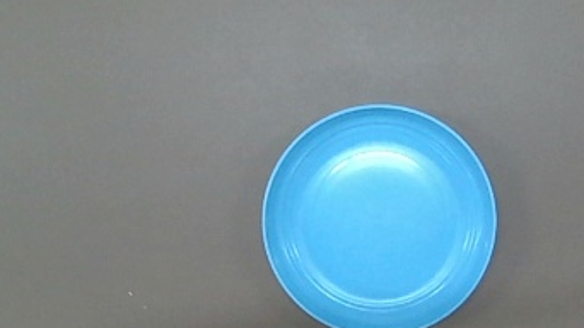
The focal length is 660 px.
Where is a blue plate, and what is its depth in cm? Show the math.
Location: (378, 205)
Endpoints: (263, 221), (496, 221)
Span in pixels = 496 - 263 = 233 px
Actual span ≈ 19.7 cm
Depth = focal length × actual span / span in pixels = 660 × 19.7 / 233 = 55.8 cm
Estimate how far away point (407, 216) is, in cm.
57.7
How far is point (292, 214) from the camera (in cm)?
57.5
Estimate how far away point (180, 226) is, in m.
0.594
